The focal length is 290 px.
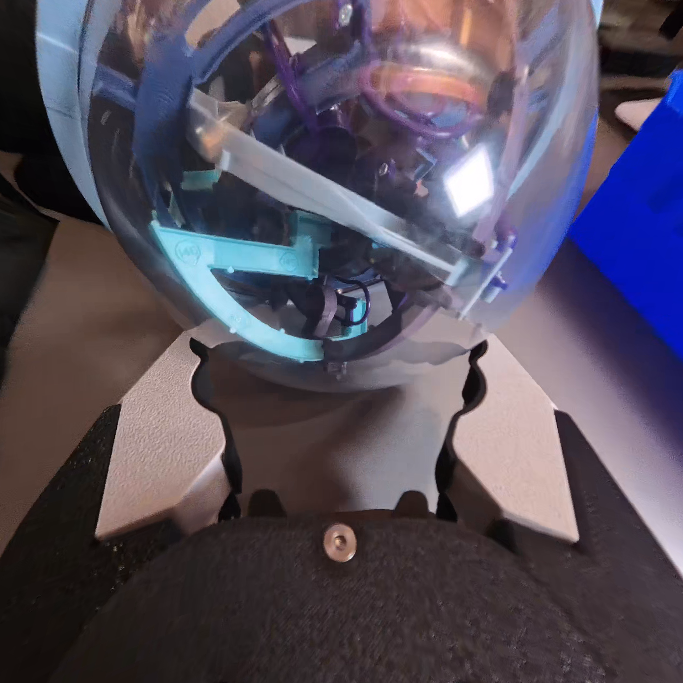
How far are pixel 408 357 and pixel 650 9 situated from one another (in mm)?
5400

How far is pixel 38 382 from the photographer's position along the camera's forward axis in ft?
0.539

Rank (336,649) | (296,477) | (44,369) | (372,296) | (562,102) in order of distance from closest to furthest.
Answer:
(336,649), (562,102), (372,296), (296,477), (44,369)

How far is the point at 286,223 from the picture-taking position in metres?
0.074

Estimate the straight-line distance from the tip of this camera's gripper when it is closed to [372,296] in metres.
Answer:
0.030

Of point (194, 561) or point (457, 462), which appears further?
point (457, 462)

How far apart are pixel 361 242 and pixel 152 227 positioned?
52mm

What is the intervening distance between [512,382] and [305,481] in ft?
0.356

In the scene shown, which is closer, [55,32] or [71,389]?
[55,32]

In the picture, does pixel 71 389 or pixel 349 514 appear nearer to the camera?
pixel 349 514

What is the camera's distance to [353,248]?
0.074 meters

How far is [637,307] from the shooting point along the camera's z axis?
8.13 inches

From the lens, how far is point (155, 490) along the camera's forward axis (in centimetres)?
6.1

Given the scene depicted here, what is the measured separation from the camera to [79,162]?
0.257 ft

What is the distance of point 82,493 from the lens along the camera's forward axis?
0.198 feet

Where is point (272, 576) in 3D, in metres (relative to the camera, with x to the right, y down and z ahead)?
(-0.011, 0.037, 0.045)

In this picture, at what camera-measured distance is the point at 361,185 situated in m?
0.065

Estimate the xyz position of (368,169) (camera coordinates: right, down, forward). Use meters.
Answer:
(0.006, -0.038, 0.064)

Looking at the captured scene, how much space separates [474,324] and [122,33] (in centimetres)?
10.7

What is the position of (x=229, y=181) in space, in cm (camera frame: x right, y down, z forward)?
(-2.7, -3.9, 6.9)

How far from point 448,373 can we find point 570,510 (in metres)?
0.122

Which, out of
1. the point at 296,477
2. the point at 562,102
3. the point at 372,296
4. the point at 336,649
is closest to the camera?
the point at 336,649

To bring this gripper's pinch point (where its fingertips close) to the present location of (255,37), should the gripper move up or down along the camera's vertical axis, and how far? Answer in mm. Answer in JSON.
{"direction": "up", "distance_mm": 48}

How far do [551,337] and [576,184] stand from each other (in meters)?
0.152

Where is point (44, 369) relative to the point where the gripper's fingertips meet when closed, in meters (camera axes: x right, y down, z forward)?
(-0.174, 0.031, 0.016)

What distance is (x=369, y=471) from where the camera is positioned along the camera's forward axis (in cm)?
15.0

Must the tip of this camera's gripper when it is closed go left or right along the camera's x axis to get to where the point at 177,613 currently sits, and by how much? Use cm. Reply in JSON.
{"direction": "left", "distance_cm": 2.4}
